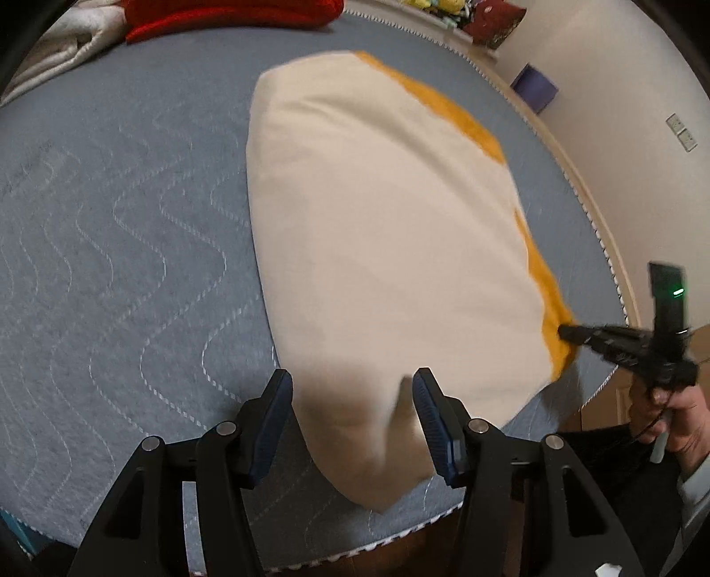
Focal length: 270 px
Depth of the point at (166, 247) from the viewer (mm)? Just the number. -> 157
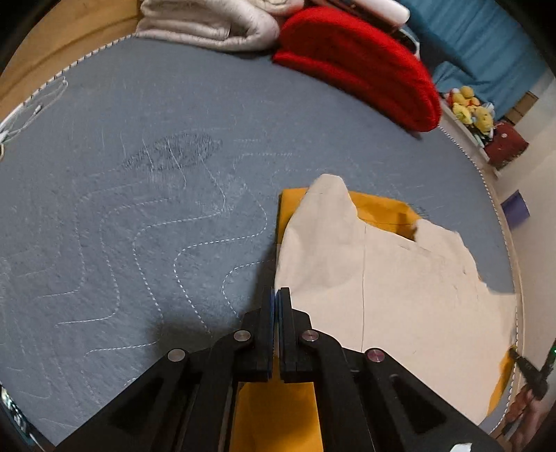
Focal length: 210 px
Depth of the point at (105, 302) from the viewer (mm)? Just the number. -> 137
